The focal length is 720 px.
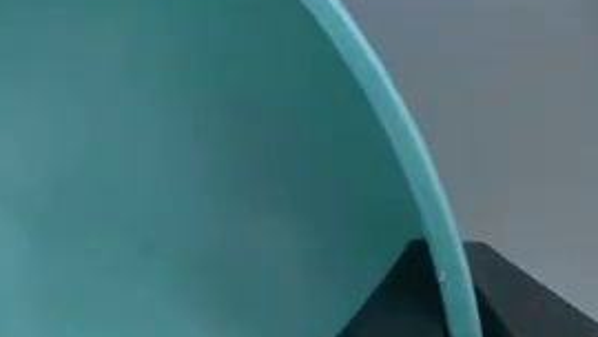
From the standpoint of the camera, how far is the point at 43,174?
0.13 meters

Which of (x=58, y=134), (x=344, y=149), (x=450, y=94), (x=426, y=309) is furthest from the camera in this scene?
(x=450, y=94)

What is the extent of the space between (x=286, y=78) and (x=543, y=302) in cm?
4.7

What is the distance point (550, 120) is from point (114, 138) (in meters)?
0.08

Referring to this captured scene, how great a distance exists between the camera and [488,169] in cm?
14.8

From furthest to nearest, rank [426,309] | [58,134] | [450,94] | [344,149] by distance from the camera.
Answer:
[450,94] > [58,134] > [344,149] > [426,309]

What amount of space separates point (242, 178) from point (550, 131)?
6.5 centimetres

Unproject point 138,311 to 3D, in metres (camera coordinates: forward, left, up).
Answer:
(0.133, 0.028, -0.025)

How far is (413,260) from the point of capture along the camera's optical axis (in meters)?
0.10

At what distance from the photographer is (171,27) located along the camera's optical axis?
0.11 metres

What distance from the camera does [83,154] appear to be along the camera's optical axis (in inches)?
5.02

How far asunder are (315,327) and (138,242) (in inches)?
1.36

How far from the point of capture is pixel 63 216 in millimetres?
132

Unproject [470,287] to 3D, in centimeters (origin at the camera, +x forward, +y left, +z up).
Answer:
(8.2, -2.0, -1.4)

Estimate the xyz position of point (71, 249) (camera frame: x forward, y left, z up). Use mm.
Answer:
(133, 39, -14)

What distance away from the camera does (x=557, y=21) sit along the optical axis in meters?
0.14

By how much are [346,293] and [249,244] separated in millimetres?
19

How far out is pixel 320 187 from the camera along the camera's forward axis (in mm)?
109

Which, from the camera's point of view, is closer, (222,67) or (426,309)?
(426,309)

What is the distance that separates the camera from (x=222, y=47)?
4.26 inches

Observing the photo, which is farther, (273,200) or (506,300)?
(273,200)

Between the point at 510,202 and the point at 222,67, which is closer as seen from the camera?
the point at 222,67

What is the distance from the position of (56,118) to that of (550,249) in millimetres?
97
